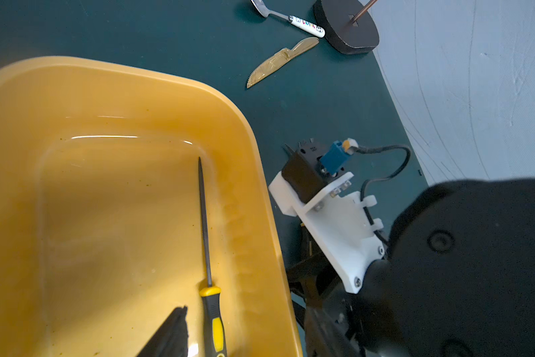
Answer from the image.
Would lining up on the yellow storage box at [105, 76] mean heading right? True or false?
false
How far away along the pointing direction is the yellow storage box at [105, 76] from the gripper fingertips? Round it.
4 in along the approach axis.
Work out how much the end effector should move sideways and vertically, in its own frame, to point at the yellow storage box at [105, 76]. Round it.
Move 4 in to the left and 3 in up.
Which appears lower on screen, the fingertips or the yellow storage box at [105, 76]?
In the photo, the fingertips appear lower than the yellow storage box at [105, 76].
